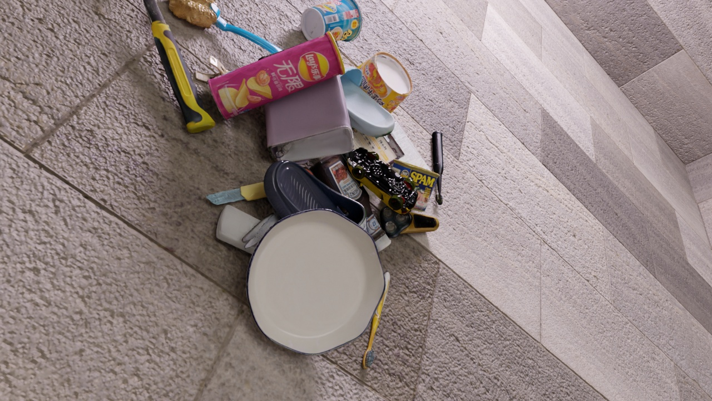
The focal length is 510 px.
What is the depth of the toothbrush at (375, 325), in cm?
85.9
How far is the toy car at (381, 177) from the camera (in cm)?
93.5
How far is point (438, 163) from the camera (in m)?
1.170
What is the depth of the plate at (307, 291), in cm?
73.7
